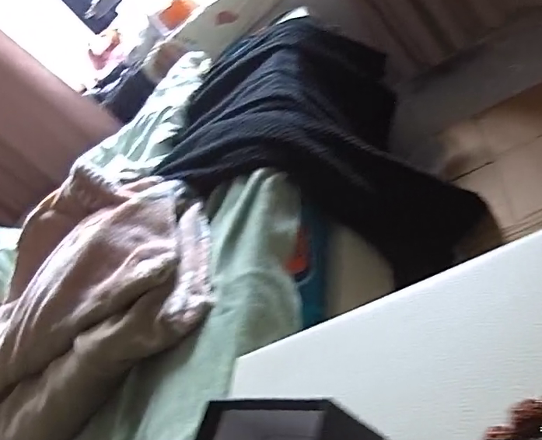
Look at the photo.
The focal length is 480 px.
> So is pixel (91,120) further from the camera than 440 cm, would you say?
No.
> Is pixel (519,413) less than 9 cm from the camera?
No.
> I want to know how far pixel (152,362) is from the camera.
50 cm.
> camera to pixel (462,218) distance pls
87 cm.
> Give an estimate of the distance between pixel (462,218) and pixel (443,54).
79 cm.
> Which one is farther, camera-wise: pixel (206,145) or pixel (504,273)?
Pixel (206,145).
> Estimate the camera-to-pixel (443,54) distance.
142 cm.
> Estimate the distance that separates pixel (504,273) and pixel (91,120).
181 cm.
